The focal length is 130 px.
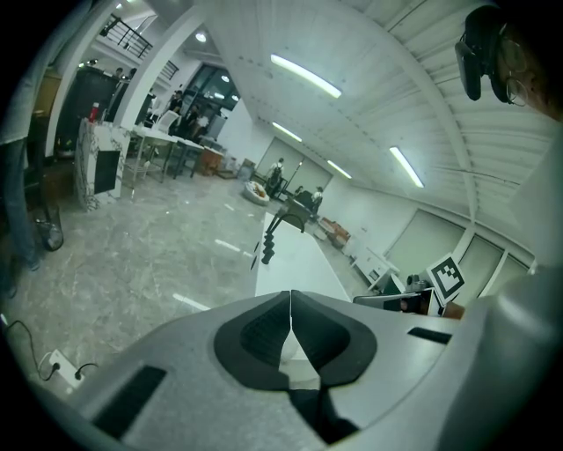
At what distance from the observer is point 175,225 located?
126.5 centimetres

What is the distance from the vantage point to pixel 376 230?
3.854m

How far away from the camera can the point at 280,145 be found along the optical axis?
16.197 ft

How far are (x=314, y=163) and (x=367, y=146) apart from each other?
8.488ft

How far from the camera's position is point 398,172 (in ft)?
8.963

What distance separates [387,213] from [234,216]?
4.476 meters

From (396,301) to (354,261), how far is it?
13.894ft

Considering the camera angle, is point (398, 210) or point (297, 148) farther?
point (297, 148)

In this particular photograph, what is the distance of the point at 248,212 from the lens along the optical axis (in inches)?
111.59

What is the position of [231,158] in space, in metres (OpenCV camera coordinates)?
(-2.327, -2.896, 5.127)

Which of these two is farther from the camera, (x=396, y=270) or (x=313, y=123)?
(x=313, y=123)

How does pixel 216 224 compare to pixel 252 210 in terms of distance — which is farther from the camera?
pixel 252 210

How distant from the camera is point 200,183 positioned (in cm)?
268.3

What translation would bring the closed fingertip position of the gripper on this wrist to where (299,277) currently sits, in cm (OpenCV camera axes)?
(7.7, 27.5, 71.5)

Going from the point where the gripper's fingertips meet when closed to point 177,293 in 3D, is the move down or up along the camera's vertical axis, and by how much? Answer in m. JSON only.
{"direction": "down", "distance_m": 0.430}

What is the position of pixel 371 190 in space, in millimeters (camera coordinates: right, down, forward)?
(3428, -1450, 4759)

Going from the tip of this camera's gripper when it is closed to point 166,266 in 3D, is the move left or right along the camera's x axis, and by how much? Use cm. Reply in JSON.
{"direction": "left", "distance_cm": 98.2}

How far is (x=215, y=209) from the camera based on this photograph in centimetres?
214.6

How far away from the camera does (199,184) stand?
2.620 m

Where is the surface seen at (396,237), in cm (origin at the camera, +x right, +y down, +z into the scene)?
(313.1, 30.4, 318.1)

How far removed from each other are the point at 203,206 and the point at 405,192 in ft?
17.015

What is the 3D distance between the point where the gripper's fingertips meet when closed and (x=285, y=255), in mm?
878

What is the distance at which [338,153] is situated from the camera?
13.734 feet

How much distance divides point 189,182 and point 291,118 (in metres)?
3.492

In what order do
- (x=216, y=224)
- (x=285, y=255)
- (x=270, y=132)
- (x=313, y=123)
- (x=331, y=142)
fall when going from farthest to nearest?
(x=270, y=132)
(x=331, y=142)
(x=313, y=123)
(x=216, y=224)
(x=285, y=255)

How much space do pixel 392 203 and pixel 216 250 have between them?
196.10 inches

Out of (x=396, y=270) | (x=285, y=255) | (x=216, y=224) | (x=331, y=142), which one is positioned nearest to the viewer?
(x=285, y=255)
